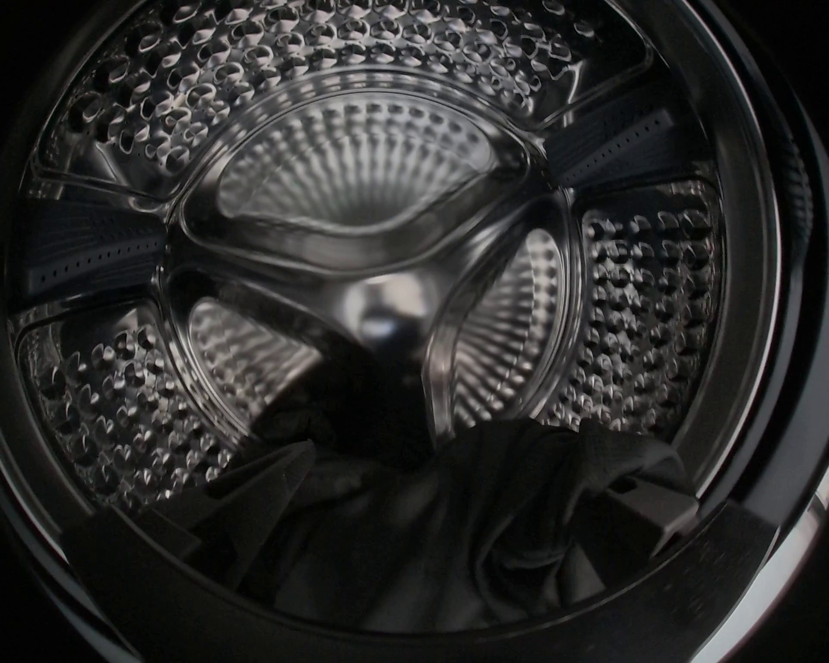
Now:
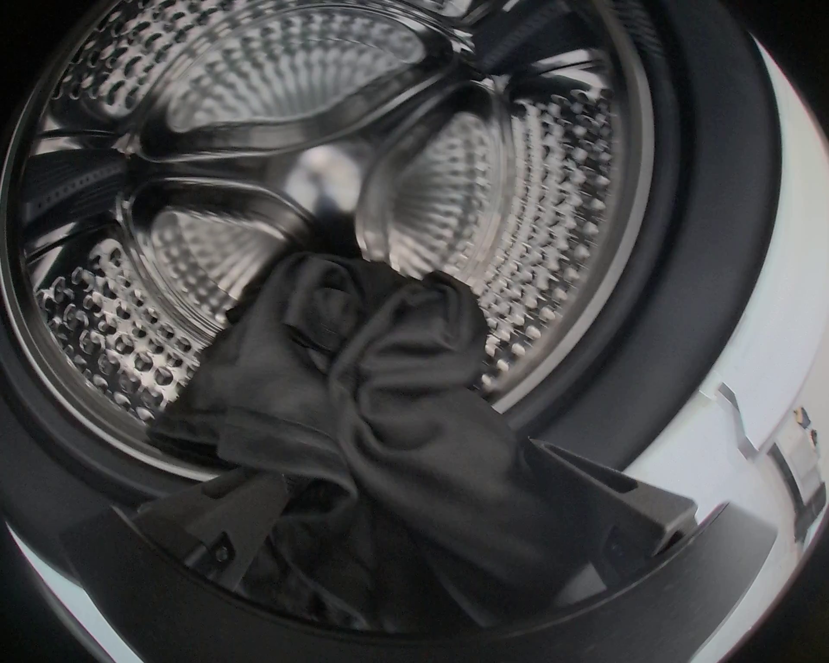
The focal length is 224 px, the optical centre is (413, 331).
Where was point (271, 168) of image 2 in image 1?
[327, 291]
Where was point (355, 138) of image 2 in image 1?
[424, 267]
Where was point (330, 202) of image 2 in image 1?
[394, 339]
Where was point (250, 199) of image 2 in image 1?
[302, 319]
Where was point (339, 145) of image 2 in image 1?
[405, 275]
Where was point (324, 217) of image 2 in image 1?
[384, 355]
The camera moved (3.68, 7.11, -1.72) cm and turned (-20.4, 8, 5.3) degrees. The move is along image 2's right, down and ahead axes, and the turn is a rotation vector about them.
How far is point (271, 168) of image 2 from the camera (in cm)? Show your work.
In image 1: (327, 291)
Lens distortion: too large to triangulate
Estimated depth ≈ 16.1 cm
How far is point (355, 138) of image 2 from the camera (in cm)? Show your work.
In image 1: (424, 267)
Lens distortion: too large to triangulate
Estimated depth ≈ 16.8 cm
